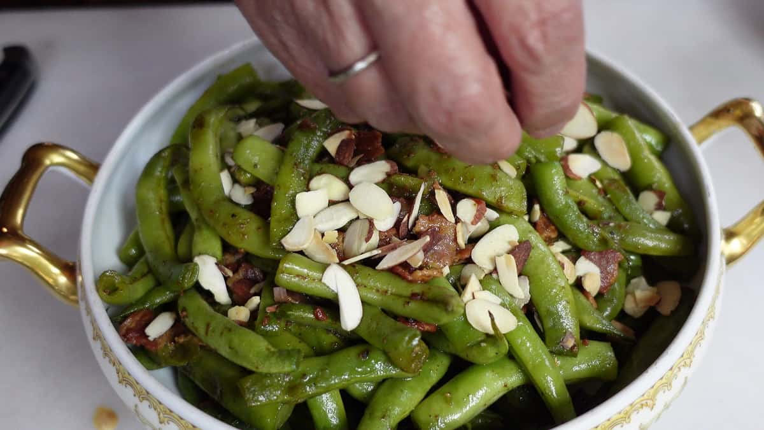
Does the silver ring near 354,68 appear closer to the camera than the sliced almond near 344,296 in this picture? Yes.
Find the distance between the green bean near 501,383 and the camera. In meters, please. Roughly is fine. 0.36 meters.
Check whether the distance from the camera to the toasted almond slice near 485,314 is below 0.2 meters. No.
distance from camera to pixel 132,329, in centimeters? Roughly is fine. 38 centimeters.
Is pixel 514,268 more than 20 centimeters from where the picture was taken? Yes.
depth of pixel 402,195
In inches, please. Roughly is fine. 15 inches.
